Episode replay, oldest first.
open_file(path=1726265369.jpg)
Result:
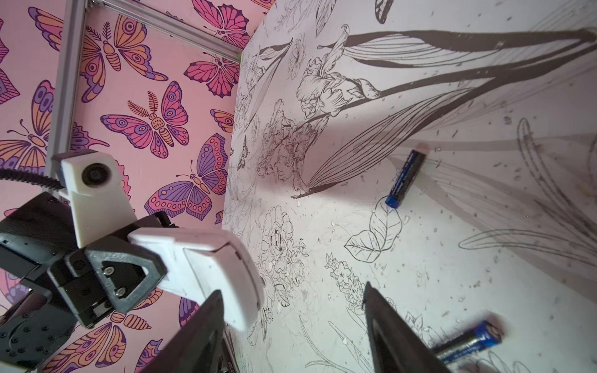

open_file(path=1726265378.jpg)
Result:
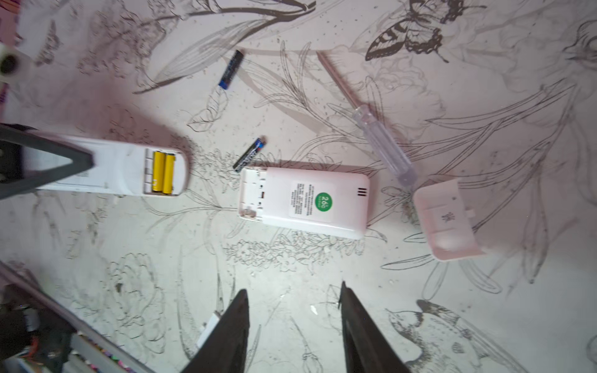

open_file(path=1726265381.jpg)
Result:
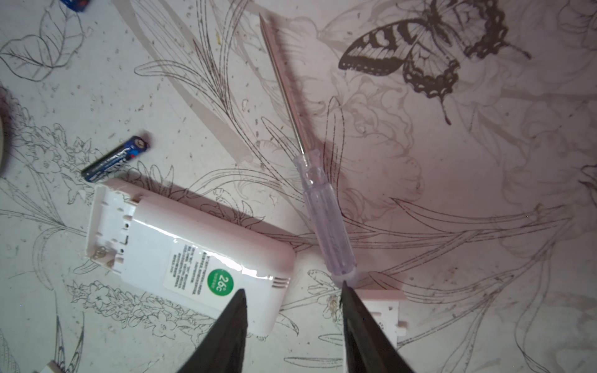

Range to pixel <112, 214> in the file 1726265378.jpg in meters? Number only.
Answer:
0.308
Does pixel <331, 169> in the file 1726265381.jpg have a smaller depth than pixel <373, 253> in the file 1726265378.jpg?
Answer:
yes
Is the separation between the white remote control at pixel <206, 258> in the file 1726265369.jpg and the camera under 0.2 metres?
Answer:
yes
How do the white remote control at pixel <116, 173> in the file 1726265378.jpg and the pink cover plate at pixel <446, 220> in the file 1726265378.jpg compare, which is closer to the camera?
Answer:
pink cover plate
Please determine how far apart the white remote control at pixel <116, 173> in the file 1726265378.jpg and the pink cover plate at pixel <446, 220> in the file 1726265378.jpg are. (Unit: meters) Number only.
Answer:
0.323
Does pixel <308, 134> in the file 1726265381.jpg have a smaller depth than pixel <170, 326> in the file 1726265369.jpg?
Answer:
yes
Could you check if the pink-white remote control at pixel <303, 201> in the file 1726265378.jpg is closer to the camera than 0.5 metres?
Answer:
yes
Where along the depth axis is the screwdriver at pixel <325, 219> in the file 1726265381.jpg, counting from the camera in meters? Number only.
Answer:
0.126
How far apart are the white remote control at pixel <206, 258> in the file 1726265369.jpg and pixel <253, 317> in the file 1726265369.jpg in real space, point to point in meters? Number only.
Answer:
0.040
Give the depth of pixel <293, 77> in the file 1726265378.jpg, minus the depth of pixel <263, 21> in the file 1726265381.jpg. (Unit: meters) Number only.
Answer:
0.106
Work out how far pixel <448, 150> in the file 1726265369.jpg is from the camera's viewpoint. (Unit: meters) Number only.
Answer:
0.138
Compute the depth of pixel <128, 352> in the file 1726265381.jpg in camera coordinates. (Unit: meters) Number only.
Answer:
0.157
